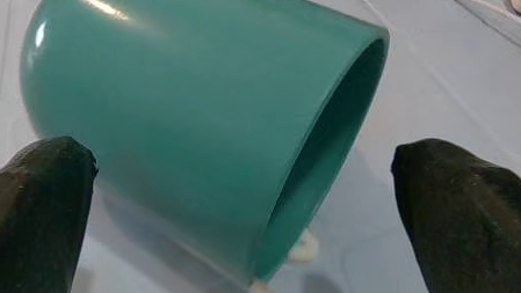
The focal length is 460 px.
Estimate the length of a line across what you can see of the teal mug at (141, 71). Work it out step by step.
Real span ≈ 10.7 cm
Opposite edges: (33, 17), (338, 169)
Span in pixels = √((338 - 33)² + (169 - 17)²) = 341 px
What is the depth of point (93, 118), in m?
0.119
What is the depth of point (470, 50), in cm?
28.4
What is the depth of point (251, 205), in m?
0.100
